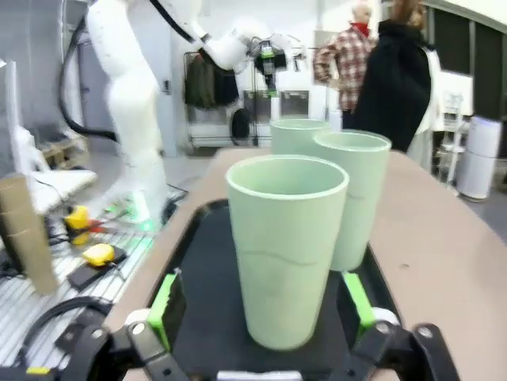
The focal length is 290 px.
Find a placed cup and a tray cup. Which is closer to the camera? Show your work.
Placed cup: at (293, 135), depth ≈ 37.1 cm
Tray cup: at (286, 198), depth ≈ 16.5 cm
Comparison: 16.5 < 37.1
Answer: tray cup
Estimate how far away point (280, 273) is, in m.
0.193
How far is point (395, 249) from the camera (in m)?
0.379
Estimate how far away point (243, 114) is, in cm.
390.8
